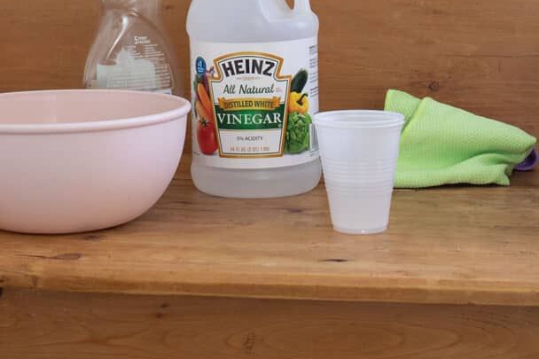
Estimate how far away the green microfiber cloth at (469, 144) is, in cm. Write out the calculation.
Edge pixels: (399, 141), (536, 141)
True size ≈ 15.1 cm
Size in the image = 536 - 399 = 137 px
Focal length ≈ 960 px
Depth = focal length * true size / size in the image = 960 * 15.1 / 137 = 105.8 cm
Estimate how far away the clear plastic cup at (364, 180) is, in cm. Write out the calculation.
Edge pixels: (358, 109), (358, 234)
True size ≈ 11.1 cm
Size in the image = 234 - 109 = 125 px
Depth = focal length * true size / size in the image = 960 * 11.1 / 125 = 85.2 cm
